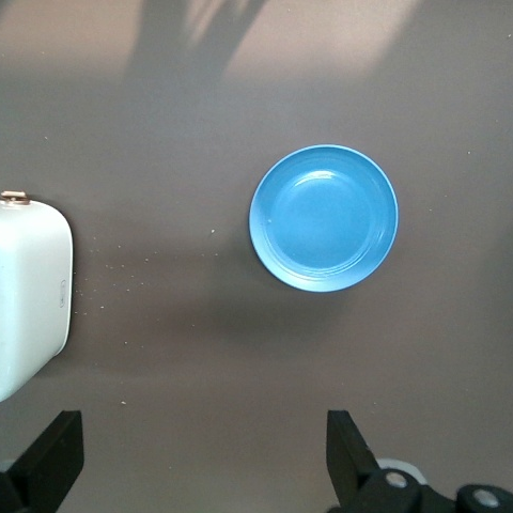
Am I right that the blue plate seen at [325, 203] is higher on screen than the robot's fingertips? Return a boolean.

True.

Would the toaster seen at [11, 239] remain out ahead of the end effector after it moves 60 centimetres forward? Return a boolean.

False

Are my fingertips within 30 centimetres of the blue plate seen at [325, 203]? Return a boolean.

False

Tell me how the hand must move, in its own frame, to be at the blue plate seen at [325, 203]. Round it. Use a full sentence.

Using the gripper's own axes, the move from the fingertips to the blue plate seen at [325, 203] is 14 centimetres right, 10 centimetres up and 41 centimetres forward.

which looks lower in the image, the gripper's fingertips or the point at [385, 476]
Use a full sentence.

In the image, the point at [385, 476] appears lower than the gripper's fingertips.

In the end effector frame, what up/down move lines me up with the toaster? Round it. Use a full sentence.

The TCP, moving up or down in the tool frame to center on the toaster, needs to go 6 centimetres up.

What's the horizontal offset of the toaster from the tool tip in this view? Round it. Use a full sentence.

The lateral shift required before the jaws line up with the toaster is 22 centimetres left.

